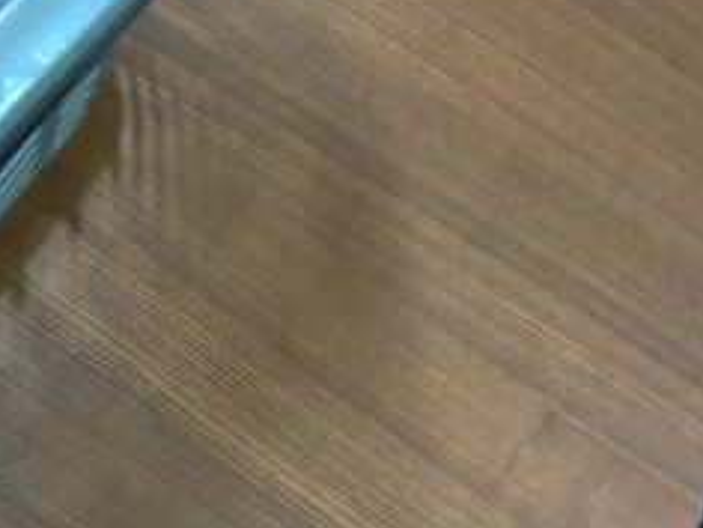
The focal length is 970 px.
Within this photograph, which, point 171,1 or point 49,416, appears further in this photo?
point 171,1

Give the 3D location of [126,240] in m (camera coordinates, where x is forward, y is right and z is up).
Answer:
(0.416, -0.099, 0.010)

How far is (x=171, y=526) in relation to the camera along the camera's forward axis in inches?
15.88

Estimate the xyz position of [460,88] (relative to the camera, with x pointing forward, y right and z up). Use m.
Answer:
(0.470, 0.051, 0.085)

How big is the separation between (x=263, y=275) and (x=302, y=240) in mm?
24

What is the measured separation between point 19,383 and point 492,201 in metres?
0.230

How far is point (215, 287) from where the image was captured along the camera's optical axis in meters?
0.424

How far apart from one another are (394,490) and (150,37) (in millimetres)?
229

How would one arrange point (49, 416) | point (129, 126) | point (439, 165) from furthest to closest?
1. point (439, 165)
2. point (129, 126)
3. point (49, 416)

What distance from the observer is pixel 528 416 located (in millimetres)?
453

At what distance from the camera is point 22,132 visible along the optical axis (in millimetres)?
134

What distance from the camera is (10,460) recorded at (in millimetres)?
389

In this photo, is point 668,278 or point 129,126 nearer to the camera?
point 129,126

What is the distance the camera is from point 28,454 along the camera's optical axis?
15.42 inches

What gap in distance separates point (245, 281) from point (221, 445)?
0.231 feet

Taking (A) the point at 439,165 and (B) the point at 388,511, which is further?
(A) the point at 439,165

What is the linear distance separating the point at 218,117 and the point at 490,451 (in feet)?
0.626

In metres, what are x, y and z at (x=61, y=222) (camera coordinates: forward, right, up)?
(0.410, -0.126, 0.018)

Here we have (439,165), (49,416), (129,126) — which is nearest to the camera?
(49,416)

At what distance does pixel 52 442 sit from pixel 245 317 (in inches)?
3.79

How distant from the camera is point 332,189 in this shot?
445 mm

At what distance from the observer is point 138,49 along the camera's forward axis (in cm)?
43.1

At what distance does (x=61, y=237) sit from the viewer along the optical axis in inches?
16.08
